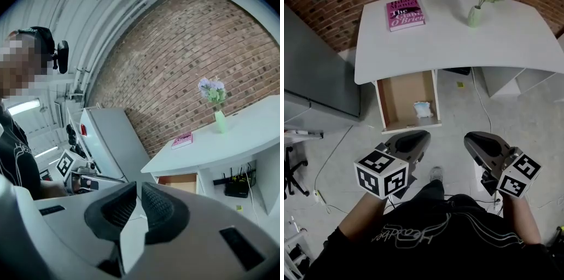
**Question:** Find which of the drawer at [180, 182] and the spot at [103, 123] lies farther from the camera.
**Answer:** The spot at [103, 123].

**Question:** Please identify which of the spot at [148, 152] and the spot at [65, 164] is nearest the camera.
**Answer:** The spot at [65, 164].

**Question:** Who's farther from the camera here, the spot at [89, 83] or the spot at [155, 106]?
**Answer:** The spot at [89, 83].

